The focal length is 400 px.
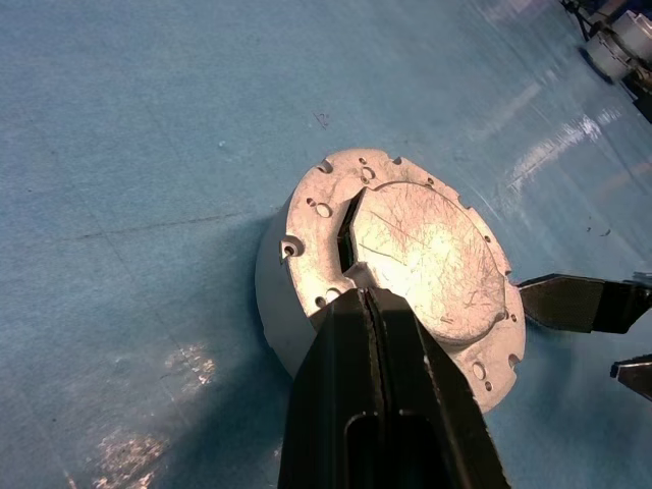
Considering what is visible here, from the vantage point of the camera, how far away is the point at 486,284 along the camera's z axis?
0.414ft

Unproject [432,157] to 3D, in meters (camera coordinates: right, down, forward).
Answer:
(0.061, -0.053, 0.235)

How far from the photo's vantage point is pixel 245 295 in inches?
5.24

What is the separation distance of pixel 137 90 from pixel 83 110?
2.3cm

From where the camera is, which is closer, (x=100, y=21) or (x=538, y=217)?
(x=100, y=21)

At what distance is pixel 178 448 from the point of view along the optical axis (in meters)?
0.103

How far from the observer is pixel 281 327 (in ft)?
0.357

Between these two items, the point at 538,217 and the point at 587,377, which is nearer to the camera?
the point at 587,377

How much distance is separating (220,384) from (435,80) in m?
0.256

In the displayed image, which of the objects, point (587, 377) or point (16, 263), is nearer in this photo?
point (16, 263)

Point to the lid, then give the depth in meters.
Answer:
[409, 246], 0.118 meters

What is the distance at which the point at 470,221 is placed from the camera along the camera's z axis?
0.448ft

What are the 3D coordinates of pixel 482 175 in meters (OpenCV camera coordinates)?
(0.099, -0.046, 0.257)

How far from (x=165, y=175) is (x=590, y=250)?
0.972 feet

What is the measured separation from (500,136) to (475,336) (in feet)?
0.761

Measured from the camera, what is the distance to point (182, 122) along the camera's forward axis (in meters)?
0.151

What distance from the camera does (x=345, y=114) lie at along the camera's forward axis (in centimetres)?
21.0

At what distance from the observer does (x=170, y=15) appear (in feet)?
0.573
